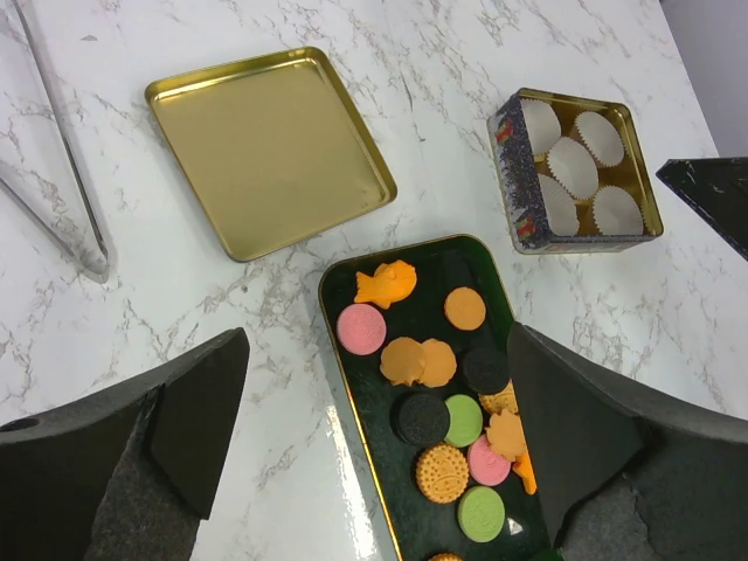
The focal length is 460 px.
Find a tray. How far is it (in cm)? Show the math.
Pixel: (274, 146)
Edge pixels: (230, 63), (317, 231)
Apparent size = √((317 - 230)² + (231 - 63)²) = 189 px
Actual size ≈ 17.4 cm
Distance = focal length · actual size / apparent size = 460 · 17.4 / 189 = 42.3 cm
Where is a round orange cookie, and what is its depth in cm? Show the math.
Pixel: (440, 368)
Edge pixels: (436, 385), (440, 341)
Apparent size = √((440 - 436)² + (385 - 341)²) = 44 px
Actual size ≈ 3.9 cm
Distance = focal length · actual size / apparent size = 460 · 3.9 / 44 = 40.8 cm
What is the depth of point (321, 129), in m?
0.442
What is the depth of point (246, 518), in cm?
33.7
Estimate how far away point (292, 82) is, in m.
0.443
